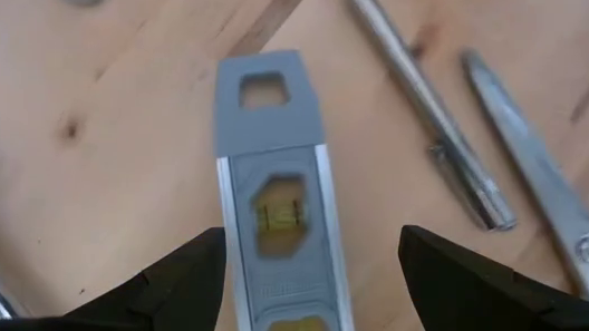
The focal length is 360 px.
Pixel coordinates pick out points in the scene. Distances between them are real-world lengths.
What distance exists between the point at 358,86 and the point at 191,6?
0.247ft

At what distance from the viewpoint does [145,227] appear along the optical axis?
136 mm

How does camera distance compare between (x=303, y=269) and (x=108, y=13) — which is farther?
(x=108, y=13)

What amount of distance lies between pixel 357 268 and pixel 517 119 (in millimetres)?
87

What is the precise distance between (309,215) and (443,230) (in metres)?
0.06

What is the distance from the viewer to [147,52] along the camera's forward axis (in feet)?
0.47

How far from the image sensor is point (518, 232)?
148 millimetres

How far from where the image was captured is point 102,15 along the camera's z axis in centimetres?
14.4

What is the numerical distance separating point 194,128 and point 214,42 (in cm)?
3.6

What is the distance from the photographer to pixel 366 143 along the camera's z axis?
0.481 feet

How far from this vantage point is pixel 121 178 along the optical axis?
138mm

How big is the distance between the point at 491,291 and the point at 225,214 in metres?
0.08

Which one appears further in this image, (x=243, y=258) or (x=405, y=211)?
(x=405, y=211)

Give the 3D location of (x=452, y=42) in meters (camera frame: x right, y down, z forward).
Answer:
(0.065, -0.051, 0.154)

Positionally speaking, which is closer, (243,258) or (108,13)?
(243,258)

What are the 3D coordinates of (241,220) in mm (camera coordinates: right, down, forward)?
(-18, 19, 124)

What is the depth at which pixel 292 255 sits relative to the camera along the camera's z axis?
124 mm

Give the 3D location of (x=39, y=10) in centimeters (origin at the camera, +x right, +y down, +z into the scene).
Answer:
(-10.2, -6.2, 14.2)

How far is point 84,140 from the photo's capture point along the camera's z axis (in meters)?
0.14

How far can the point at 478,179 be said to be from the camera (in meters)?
0.14

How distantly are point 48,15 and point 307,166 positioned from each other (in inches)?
4.75
